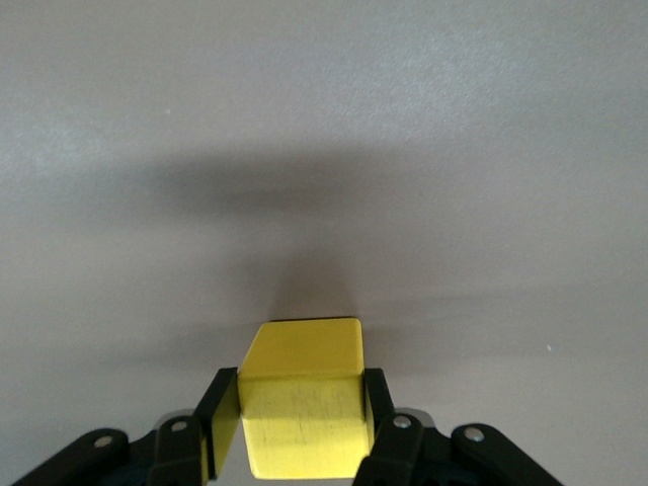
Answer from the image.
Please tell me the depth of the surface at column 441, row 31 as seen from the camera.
6.2 inches.

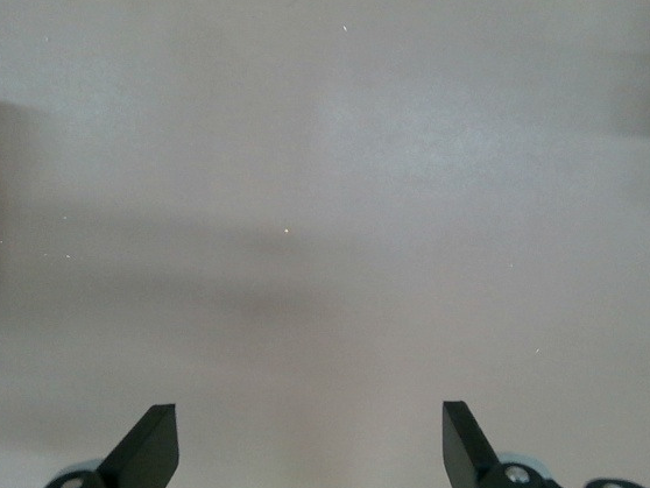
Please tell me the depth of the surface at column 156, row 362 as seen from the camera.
26.2 inches.

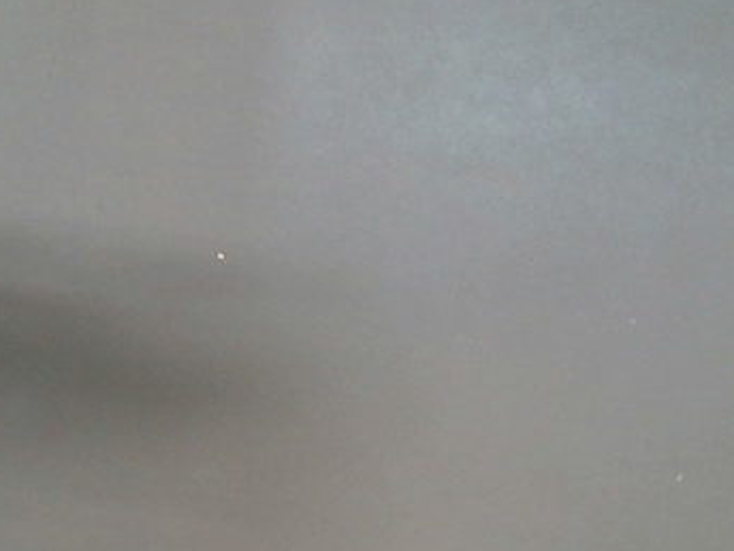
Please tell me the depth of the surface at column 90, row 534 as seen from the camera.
25.3 inches.

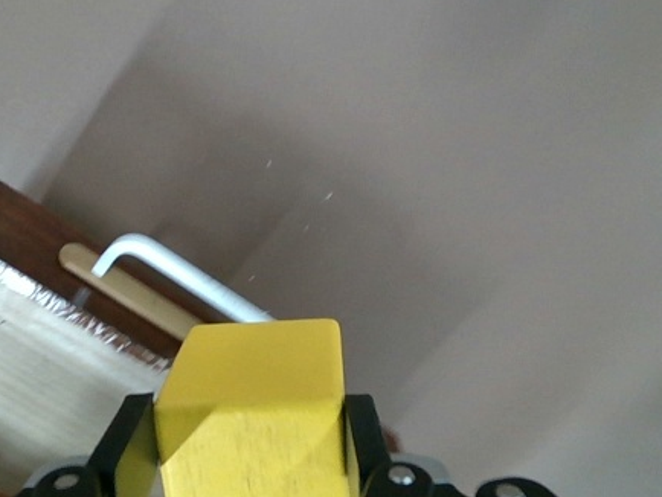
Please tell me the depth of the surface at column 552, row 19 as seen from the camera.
17.0 inches.

